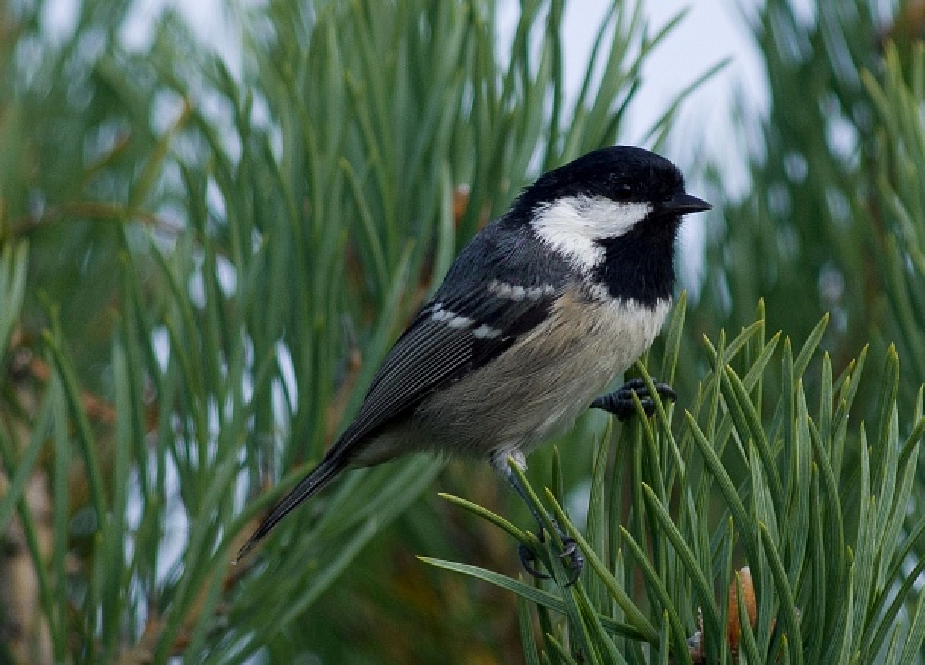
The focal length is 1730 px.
What depth does the camera see the bird near (x=525, y=329) at in inches? Write numbers in words.
eleven inches
Let me know whether the bird near (x=525, y=329) exceeds 0.7 inches in width.
yes
